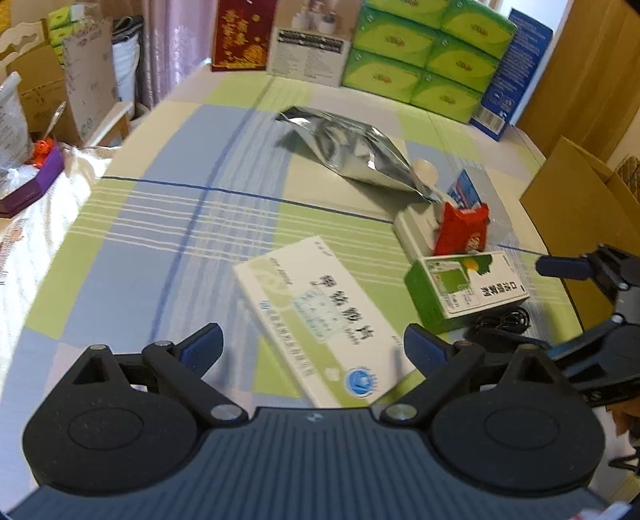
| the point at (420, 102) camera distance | 0.48 metres |
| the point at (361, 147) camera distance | 0.28 metres |
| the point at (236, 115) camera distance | 0.35 metres |
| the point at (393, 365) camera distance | 0.18 metres |
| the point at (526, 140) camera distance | 0.58 metres |
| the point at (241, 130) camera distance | 0.33 metres |
